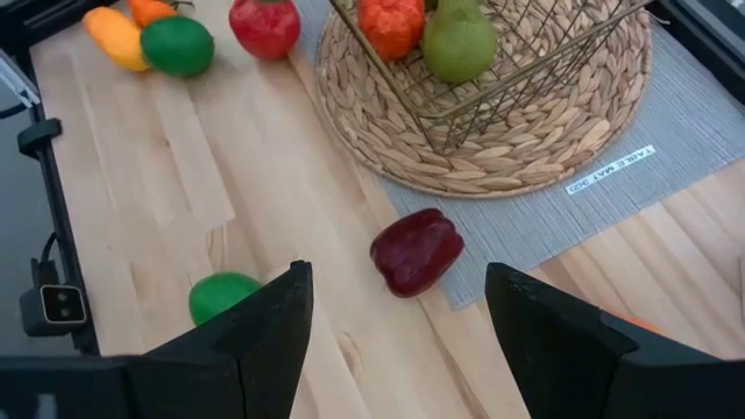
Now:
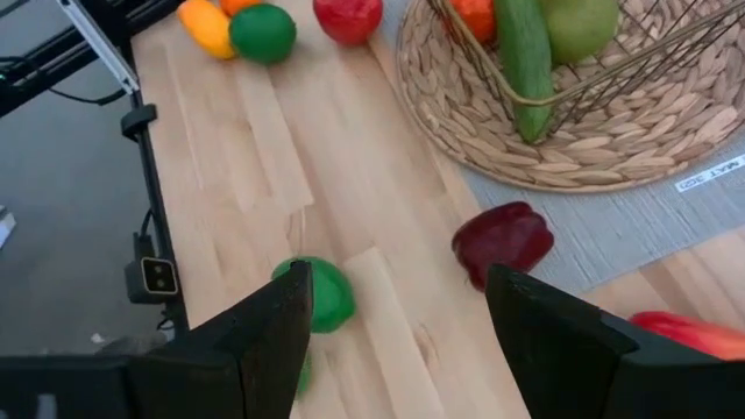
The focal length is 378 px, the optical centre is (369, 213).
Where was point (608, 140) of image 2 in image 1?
[508, 149]
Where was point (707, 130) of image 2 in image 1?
[587, 140]
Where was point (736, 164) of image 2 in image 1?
[612, 169]
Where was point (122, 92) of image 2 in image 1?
[22, 106]
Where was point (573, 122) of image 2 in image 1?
[478, 133]
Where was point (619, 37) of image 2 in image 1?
[515, 57]
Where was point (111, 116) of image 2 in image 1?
[5, 132]
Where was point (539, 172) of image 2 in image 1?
[450, 180]
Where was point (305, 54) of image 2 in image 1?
[225, 68]
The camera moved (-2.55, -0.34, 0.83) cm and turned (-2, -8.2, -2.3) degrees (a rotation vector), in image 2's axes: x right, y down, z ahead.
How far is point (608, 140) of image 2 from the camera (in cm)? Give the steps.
Match in image 1: (508, 149)
Lens distortion: small
Corrected for the turn = (508, 149) rotated by (2, 8.2, 2.3) degrees = (577, 138)
Shift in x = 577 − 608 = -31 px
Pixels from centre = 577 − 369 = 208 px
Depth = (focal length × move right − pixels from centre × move ahead) / shift = (378 × (-2.55) − 208 × 0.83) / (-31) = (-963.9 − 172.64) / (-31) = -1136.54 / (-31) = 36.7 cm
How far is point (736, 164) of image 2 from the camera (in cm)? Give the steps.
Match in image 1: (612, 169)
Lens distortion: small
Corrected for the turn = (612, 169) rotated by (2, 8.2, 2.3) degrees = (700, 162)
Shift in x = 700 − 736 = -36 px
Pixels from centre = 700 − 369 = 331 px
Depth = (focal length × move right − pixels from centre × move ahead) / shift = (378 × (-2.55) − 331 × 0.83) / (-36) = (-963.9 − 274.73) / (-36) = -1238.63 / (-36) = 34.4 cm
